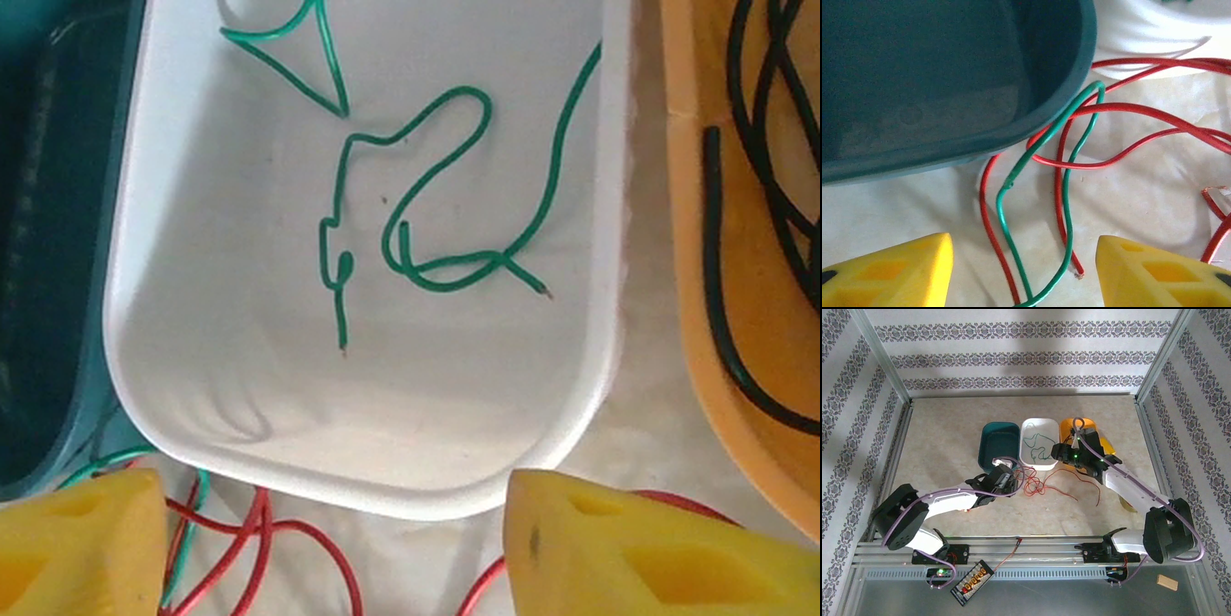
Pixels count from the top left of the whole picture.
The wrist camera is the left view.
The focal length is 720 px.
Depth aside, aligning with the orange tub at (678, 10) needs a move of 74 mm right and 49 mm up.
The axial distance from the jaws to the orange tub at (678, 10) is 89 mm.
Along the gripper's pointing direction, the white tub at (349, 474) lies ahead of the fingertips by 71 mm.
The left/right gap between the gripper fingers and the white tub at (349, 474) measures 5 mm right.
